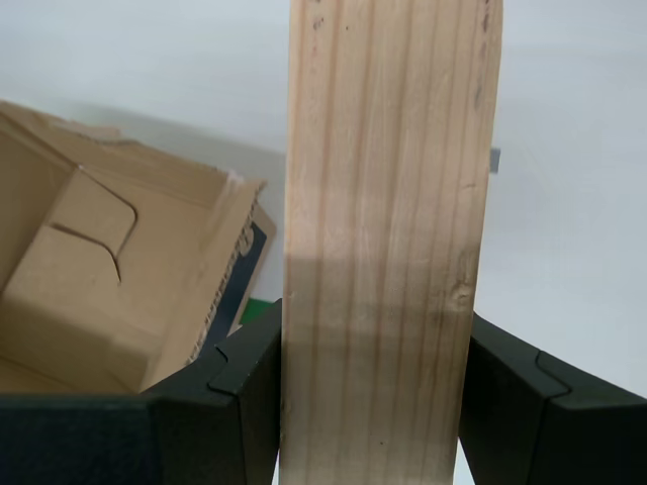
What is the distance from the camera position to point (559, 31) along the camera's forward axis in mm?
396

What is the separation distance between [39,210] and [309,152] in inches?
16.42

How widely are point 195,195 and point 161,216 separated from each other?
49mm

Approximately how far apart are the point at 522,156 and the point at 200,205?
1.000 feet

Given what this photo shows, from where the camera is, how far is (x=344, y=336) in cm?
7.7

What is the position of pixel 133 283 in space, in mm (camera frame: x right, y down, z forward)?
(-177, 36, 358)

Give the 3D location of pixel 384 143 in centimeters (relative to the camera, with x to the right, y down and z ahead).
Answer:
(1.0, -1.8, 7.1)

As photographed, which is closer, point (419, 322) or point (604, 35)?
point (419, 322)

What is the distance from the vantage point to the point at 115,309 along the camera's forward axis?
0.353 m

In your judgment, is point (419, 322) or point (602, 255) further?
point (602, 255)

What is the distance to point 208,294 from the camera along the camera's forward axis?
190 millimetres

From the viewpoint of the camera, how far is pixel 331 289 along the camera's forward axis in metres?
0.076

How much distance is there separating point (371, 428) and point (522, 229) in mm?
315

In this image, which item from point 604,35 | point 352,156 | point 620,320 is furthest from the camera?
point 604,35

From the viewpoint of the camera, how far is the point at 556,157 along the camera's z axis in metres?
0.359

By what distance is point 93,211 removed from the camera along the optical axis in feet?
1.259

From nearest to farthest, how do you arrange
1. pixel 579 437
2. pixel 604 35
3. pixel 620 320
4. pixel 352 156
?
1. pixel 579 437
2. pixel 352 156
3. pixel 620 320
4. pixel 604 35

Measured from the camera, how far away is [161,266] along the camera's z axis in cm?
36.0

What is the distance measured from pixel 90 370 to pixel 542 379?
15.00 inches

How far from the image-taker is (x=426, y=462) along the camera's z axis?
0.268ft

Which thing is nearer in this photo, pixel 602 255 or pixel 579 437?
pixel 579 437

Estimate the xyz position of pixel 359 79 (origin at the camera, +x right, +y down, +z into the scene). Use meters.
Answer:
(0.006, -0.029, 0.069)

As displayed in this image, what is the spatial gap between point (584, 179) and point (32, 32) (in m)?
0.637
